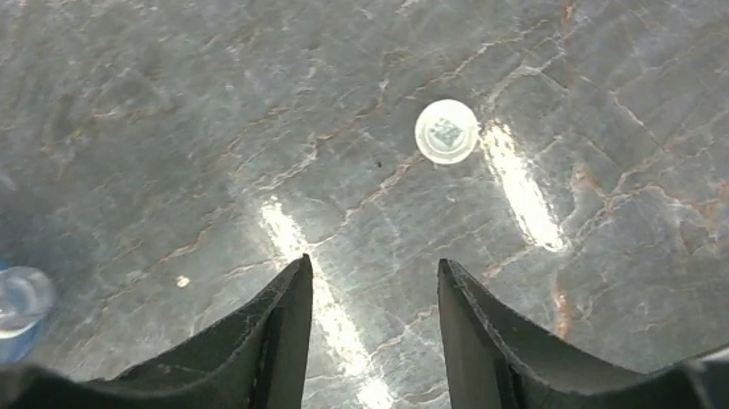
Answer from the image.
end effector advance needed to reach the bottle @ 7,301 ... 1.8 inches
the bottle @ 7,301 side-to-side offset from the fingertips ... Left by 7.2 inches
the tiny cap @ 447,123 lateral offset from jaws ... Right by 1.4 inches
depth at the tiny cap @ 447,123 ... 10.3 inches
